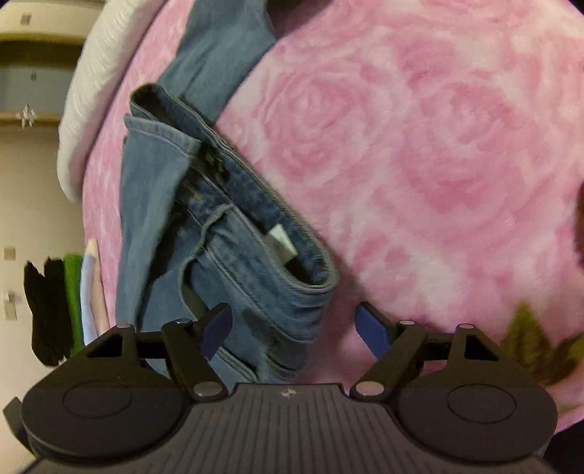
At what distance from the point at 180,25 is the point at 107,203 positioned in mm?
369

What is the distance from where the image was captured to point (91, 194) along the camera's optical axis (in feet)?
2.02

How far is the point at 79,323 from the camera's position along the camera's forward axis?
1.666 ft

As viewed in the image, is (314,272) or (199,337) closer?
(199,337)

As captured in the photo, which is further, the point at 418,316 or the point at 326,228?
the point at 326,228

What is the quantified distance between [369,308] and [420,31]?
0.14 m

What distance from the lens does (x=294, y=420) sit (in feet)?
0.16

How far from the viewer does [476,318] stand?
10.0cm

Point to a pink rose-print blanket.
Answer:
(438,146)

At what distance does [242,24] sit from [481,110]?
0.667 ft

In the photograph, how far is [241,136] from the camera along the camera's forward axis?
0.602 ft

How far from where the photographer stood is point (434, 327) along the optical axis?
113mm

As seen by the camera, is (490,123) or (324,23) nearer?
(490,123)

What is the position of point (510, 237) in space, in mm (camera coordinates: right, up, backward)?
(90, 5, -87)

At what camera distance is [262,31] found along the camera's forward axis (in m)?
0.16

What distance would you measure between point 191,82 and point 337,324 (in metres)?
0.24

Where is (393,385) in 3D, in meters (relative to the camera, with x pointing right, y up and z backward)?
(0.025, -0.033, -0.058)

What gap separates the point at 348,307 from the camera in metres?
0.14
